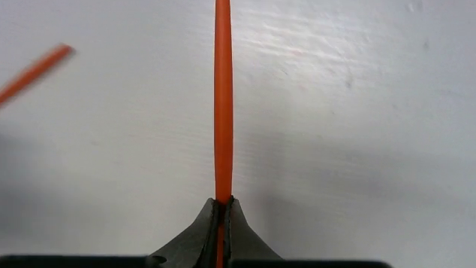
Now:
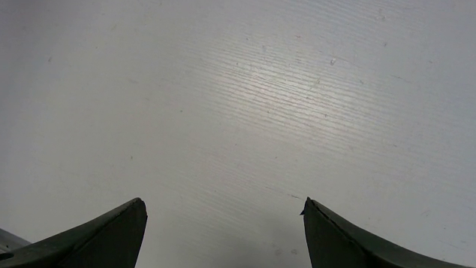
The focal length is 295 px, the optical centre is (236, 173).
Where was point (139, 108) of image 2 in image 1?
[116, 177]
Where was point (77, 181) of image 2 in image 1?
hidden
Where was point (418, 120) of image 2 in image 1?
out of view
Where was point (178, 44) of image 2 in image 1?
[144, 91]
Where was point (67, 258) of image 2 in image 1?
on the gripper
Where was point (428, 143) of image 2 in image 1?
out of view
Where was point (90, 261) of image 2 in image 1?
on the gripper
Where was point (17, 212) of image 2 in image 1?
out of view
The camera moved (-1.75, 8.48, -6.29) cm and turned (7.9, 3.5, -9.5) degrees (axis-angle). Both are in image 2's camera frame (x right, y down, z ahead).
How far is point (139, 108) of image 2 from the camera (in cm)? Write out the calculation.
In image 1: (116, 177)
Lens distortion: small
With the camera's turn undone = (116, 177) rotated by (-7.9, -3.5, 9.5) degrees = (91, 196)
Shift in y = 196 - 108 = 88 px
Pixels from centre = 196 - 173 = 23 px
Depth = (focal length × move down - pixels from centre × move ahead) / shift = (295 × 8.48 - 23 × (-6.29)) / 88 = (2501.6 - (-144.67)) / 88 = 2646.27 / 88 = 30.1 cm
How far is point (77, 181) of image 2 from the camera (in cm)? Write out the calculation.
In image 1: hidden, so can't triangulate
Depth by eye ≈ 31.8 cm
